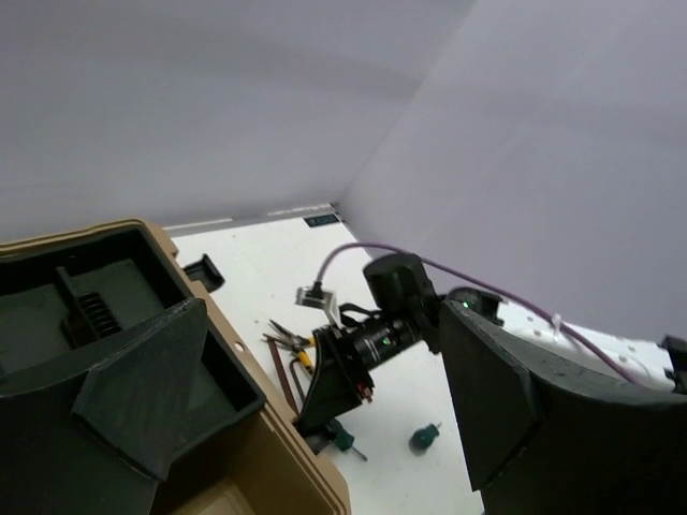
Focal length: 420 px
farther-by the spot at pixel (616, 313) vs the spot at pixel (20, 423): 70.4 cm.
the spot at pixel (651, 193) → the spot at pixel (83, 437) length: 85.6 cm.
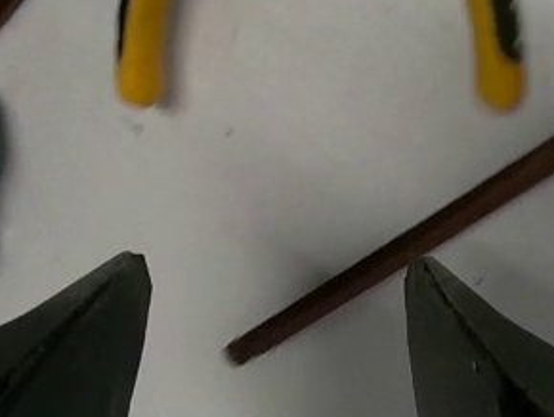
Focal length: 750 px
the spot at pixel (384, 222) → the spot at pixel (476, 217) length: 2.6 cm.
